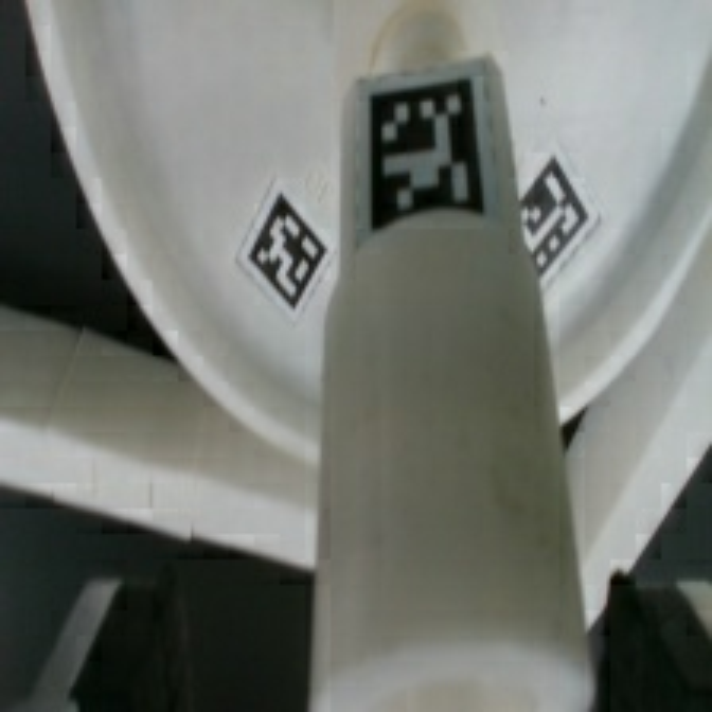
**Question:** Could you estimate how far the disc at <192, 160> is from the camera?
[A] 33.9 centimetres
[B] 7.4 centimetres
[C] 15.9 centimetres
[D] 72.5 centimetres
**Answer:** C

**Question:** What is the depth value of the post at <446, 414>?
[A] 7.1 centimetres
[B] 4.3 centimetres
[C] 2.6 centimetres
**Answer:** A

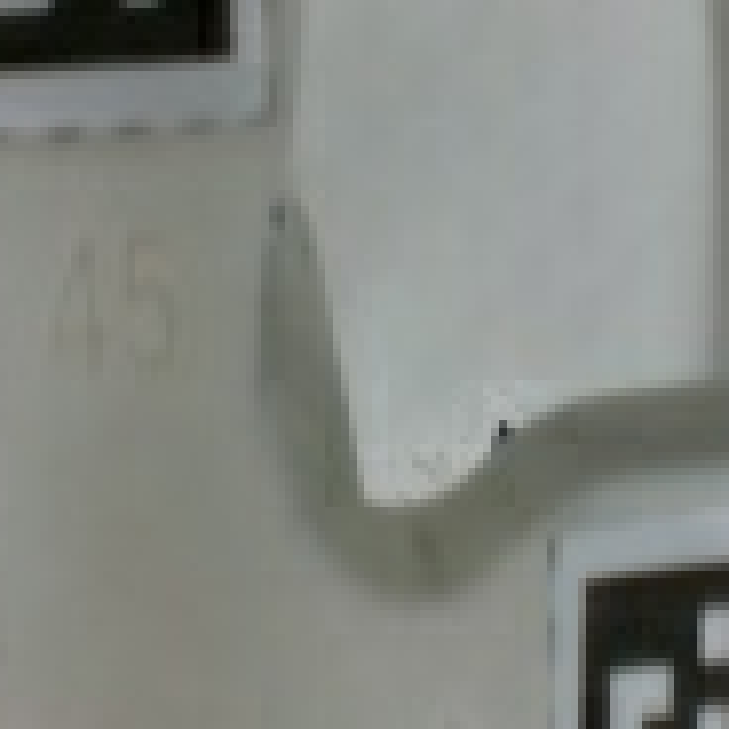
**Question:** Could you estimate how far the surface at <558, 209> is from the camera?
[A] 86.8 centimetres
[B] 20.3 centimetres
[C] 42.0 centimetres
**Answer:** B

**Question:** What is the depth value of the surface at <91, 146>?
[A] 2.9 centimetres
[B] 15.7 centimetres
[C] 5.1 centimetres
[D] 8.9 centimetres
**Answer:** D

